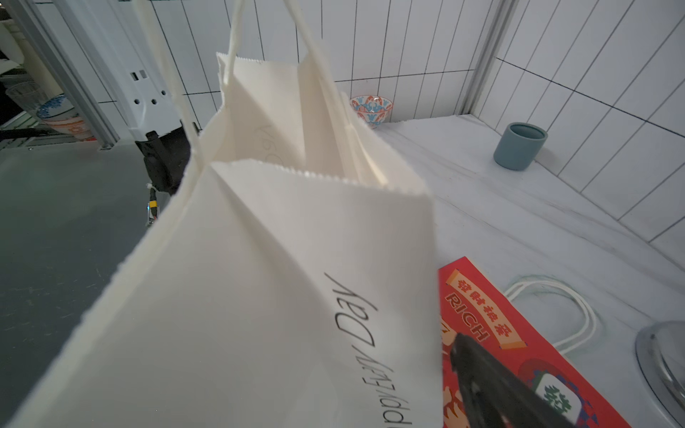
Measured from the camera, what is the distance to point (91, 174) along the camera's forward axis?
508 millimetres

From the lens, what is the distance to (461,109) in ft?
2.494

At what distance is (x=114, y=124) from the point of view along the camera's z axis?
0.582 metres

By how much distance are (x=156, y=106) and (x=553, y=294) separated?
0.586 m

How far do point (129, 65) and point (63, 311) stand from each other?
30.6cm

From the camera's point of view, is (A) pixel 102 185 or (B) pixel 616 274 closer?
(B) pixel 616 274

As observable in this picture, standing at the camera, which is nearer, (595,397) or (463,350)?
(463,350)

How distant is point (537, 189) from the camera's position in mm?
488

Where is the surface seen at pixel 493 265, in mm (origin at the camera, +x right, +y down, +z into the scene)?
(245, 74, 366)

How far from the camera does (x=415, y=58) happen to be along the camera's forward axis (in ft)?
2.089

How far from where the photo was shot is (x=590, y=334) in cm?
29.8

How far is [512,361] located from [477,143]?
0.501 meters

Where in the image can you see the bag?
(259, 278)

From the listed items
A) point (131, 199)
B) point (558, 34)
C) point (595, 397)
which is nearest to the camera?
point (595, 397)

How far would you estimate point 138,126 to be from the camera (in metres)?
0.301

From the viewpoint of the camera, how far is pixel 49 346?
28.5 centimetres

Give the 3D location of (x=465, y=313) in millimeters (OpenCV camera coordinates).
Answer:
(170, 119, 307)

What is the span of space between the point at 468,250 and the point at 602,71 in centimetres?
41.6
